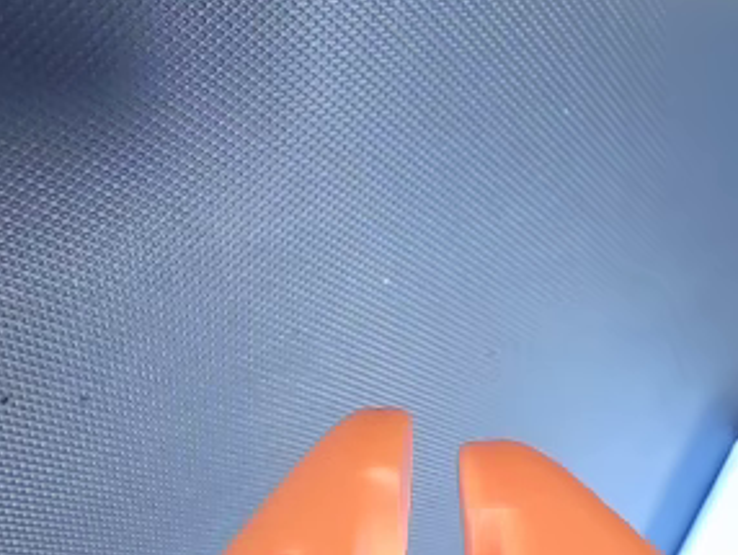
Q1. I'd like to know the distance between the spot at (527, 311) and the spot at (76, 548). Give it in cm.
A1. 12.9 centimetres

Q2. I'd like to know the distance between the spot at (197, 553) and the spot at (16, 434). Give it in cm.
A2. 7.1 centimetres

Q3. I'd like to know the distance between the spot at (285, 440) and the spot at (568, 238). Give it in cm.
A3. 9.2 centimetres

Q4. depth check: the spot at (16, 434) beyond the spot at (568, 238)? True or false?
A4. False.

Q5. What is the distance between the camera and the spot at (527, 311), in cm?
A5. Maybe 25.3 centimetres.

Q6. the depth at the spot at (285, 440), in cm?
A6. Looks like 23.5 centimetres.

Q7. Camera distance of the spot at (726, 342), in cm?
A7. I'd estimate 32.5 centimetres.

